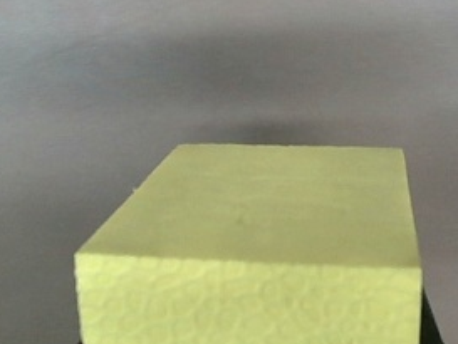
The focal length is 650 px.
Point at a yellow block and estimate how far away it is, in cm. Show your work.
Position in the image: (252, 284)
Opposite edges: (79, 310), (420, 310)
Size in the image = 420 − 79 = 341 px
Physical size ≈ 5.8 cm
Depth = focal length × physical size / size in the image = 650 × 5.8 / 341 = 11.1 cm
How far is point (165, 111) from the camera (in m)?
0.28
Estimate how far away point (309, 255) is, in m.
0.11
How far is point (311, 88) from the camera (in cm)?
26.7
